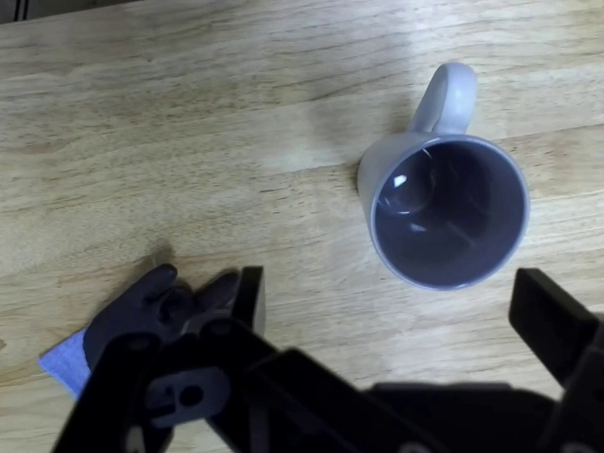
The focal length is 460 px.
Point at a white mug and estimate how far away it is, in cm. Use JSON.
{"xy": [447, 220], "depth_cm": 32.3}
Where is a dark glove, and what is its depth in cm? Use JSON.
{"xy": [119, 320], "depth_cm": 38.1}
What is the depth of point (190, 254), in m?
0.383
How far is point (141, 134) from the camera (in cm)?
35.6
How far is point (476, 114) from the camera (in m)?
0.351
